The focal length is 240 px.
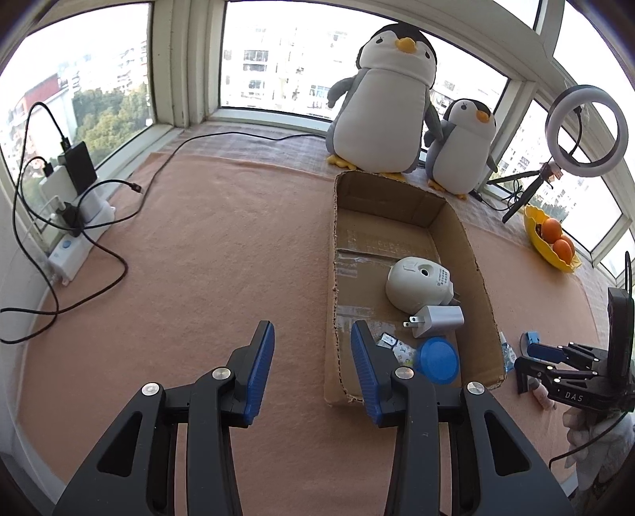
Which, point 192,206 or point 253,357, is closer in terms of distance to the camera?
point 253,357

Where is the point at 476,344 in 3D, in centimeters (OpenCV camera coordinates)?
(17.2, 8.4, 20.5)

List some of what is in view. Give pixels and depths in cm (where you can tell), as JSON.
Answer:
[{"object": "blue lid", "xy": [436, 359], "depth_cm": 19.1}, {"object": "tripod", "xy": [529, 192]}, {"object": "grey charger", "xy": [438, 320], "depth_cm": 20.4}, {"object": "cardboard box", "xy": [478, 278], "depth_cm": 22.7}]

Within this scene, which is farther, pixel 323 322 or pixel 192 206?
pixel 192 206

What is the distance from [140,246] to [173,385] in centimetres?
17.3

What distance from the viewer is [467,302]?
23.6 centimetres

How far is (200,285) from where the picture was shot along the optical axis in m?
0.232

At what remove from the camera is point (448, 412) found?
0.062 m

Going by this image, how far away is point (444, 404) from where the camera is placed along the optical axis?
0.064 m

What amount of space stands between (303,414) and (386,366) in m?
0.135

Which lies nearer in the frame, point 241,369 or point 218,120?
point 241,369

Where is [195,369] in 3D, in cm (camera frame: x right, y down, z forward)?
(-10.4, 9.2, 18.2)

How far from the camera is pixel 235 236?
0.909ft

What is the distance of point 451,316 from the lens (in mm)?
209

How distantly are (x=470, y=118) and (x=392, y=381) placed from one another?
1.544 feet

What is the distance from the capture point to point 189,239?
263mm

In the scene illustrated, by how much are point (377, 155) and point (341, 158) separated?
0.223ft

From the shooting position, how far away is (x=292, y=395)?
18.7 cm
